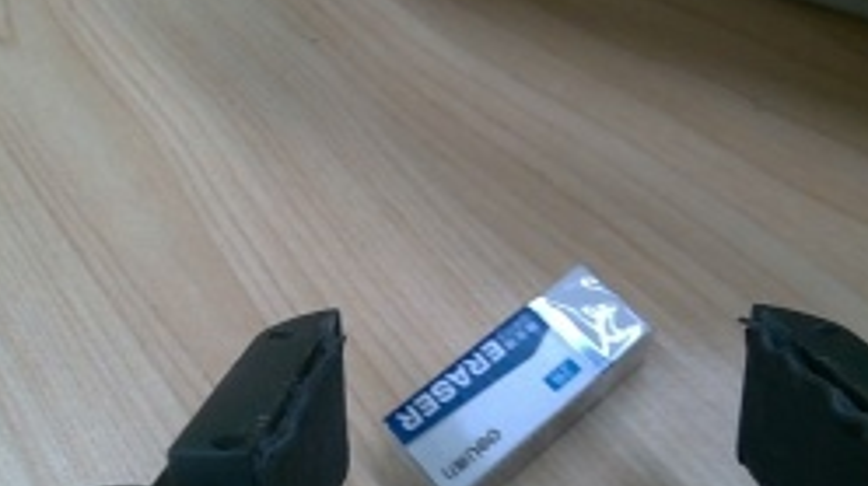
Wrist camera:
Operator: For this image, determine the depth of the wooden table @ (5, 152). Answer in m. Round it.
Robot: About 0.16 m.
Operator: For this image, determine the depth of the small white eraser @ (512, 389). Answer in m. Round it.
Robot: About 0.12 m.
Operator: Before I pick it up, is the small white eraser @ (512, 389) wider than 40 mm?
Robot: nope
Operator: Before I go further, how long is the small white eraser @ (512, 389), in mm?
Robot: Best guess, 41 mm.
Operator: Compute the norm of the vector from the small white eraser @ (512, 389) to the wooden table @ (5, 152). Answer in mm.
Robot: Somewhere around 124 mm.
